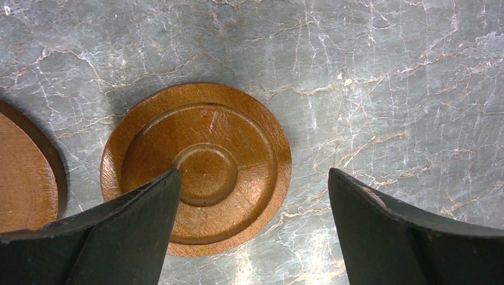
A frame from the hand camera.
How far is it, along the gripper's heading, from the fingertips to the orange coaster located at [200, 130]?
0.7 inches

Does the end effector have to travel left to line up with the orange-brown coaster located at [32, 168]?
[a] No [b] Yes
[b] Yes

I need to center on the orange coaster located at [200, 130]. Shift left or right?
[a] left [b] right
[a] left

